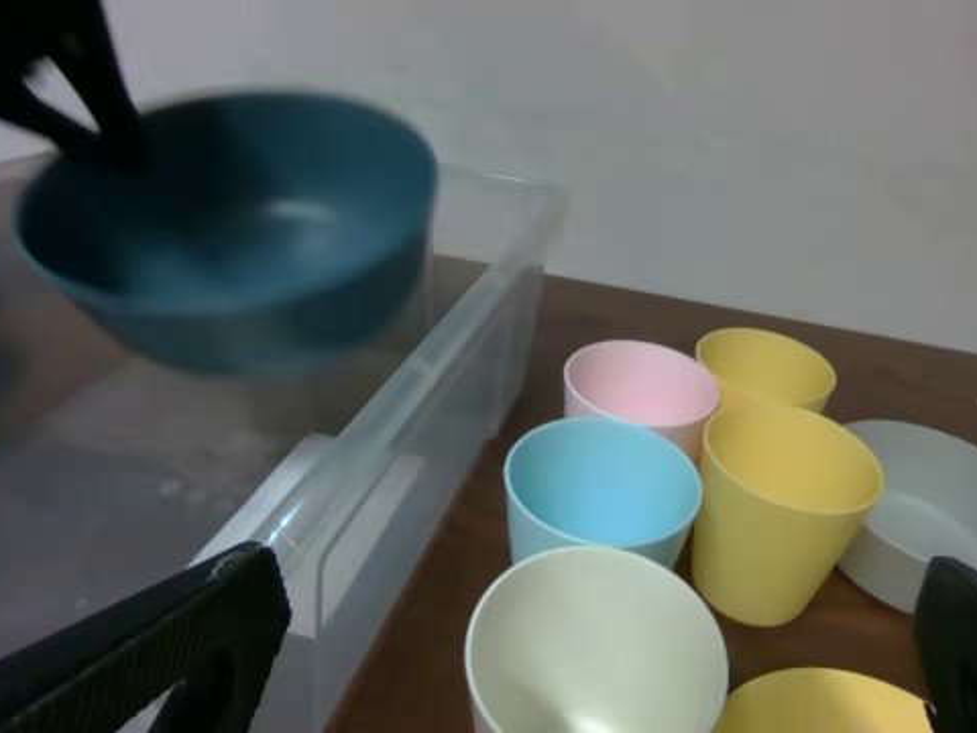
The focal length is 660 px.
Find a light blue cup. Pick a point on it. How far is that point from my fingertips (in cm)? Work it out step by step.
Where the fingertips would meet: at (589, 606), depth ≈ 9.5 cm
Light blue cup: at (603, 479), depth ≈ 29.5 cm
Forward = object depth - fingertip depth = 29.5 - 9.5 = 20.0 cm
Right of the fingertips ≈ 0.6 cm
Down from the fingertips ≈ 1.7 cm
Total distance = √(forward² + right² + down²) = √(20.0² + 0.6² + 1.7²) = 20.1 cm
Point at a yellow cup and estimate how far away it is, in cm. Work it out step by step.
Location: (792, 477)
Edges: (777, 623), (798, 410)
Size in the image = √((798 - 777)² + (623 - 410)²) = 214 px
Physical size ≈ 9.8 cm
Depth = focal length · physical size / size in the image = 660 · 9.8 / 214 = 30.2 cm
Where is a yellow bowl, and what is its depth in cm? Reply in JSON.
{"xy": [802, 701], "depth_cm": 23.0}
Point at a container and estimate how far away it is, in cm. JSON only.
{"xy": [129, 465], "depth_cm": 33.9}
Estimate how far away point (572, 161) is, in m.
0.571
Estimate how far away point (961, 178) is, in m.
0.522
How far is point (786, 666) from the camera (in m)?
0.289
